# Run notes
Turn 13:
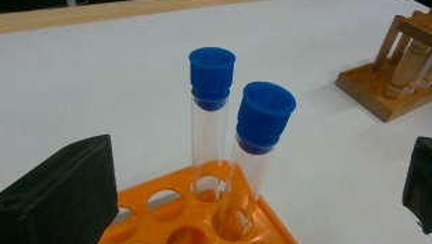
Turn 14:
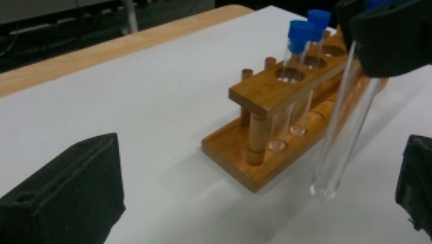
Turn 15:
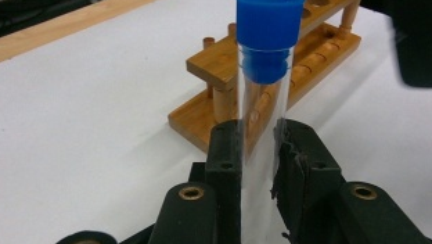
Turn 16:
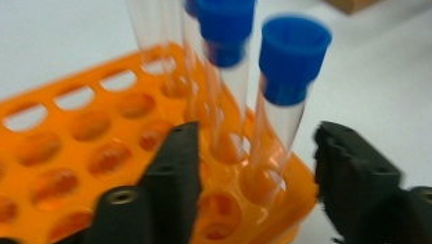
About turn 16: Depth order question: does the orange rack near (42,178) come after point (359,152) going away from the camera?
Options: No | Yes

Yes

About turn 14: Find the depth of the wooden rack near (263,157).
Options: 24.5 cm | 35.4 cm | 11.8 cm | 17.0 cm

24.5 cm

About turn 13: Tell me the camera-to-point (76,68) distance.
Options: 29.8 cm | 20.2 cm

29.8 cm

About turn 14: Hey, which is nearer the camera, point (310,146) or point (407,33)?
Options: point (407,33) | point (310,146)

point (407,33)

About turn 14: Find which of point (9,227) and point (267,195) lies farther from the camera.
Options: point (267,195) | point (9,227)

point (267,195)

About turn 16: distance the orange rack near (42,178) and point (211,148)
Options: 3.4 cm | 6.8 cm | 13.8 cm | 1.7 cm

6.8 cm

